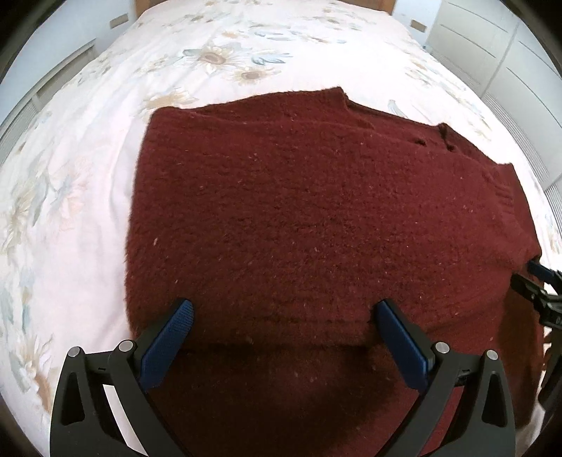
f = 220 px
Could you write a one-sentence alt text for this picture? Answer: A dark red garment lies on a pale floral fabric in front of black gripper fingers with blue tips.
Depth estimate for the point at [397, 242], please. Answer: approx. 13.1 cm
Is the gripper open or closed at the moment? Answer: It's open.
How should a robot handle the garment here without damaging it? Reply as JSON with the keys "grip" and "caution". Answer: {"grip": "Pinch a fold of the fabric gently between the fingertips", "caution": "Lift slowly and avoid snagging or stretching the material"}
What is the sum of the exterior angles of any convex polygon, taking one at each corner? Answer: 360 degrees
